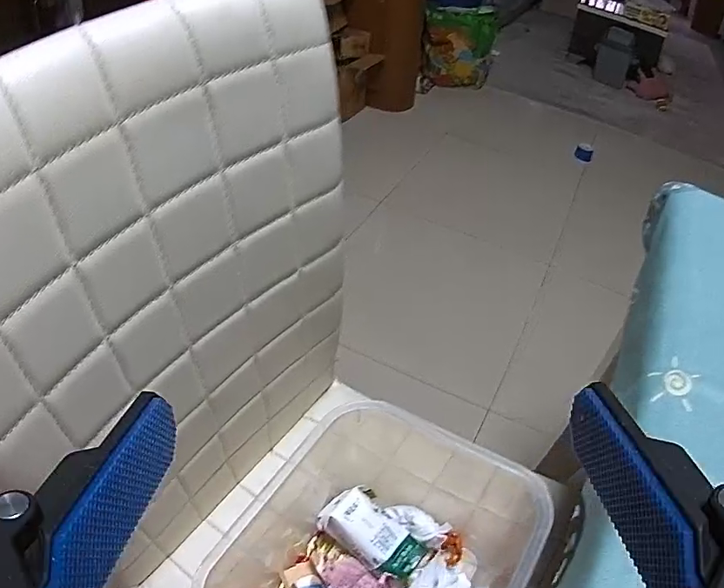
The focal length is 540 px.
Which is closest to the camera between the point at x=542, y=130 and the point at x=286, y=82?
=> The point at x=286, y=82.
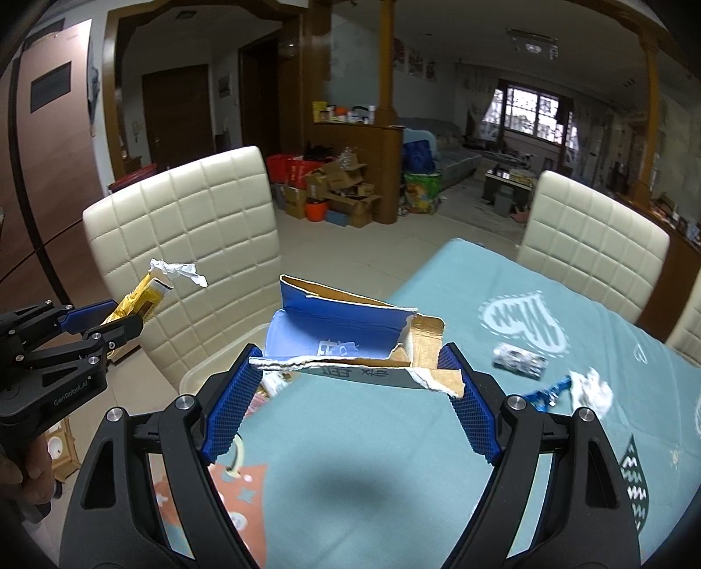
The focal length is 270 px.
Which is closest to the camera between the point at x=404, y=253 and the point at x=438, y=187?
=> The point at x=404, y=253.
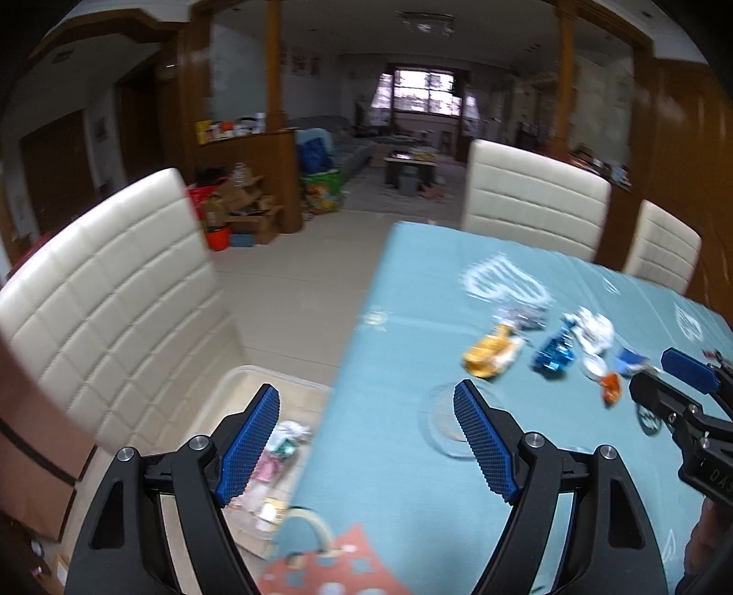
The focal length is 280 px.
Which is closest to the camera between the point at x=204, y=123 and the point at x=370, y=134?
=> The point at x=204, y=123.
